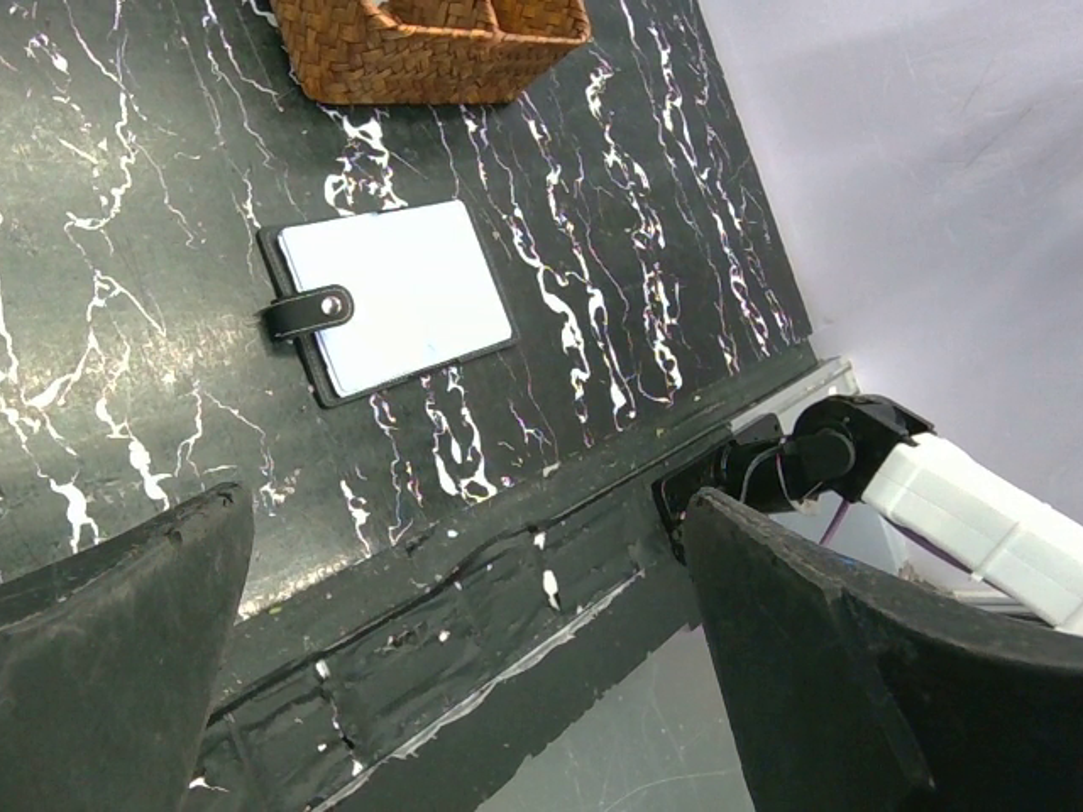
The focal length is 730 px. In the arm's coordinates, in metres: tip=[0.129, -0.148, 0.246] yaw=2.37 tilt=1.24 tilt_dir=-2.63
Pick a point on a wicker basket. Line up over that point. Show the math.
Wicker basket: pixel (398, 51)
Going straight down, the gripper lands at: (139, 558)
Gap right in the image ≈ 0.087 m
Gap up in the image ≈ 0.276 m
Image right, in the arm's axes = (cos(yaw), sin(yaw)) = (cos(2.37), sin(2.37)) = (-0.717, 0.697)
Image up, in the arm's axes = (-sin(yaw), cos(yaw)) = (-0.697, -0.717)
Move = gap right × image right + gap up × image up = 0.087 × (-0.717, 0.697) + 0.276 × (-0.697, -0.717) = (-0.255, -0.137) m
New position = tip + move = (0.129, -0.148) + (-0.255, -0.137) = (-0.126, -0.285) m
Length of the move = √((-0.255)² + (-0.137)²) = 0.289 m
Lined up already (within 0.02 m)? 0.289 ≥ 0.02, so no
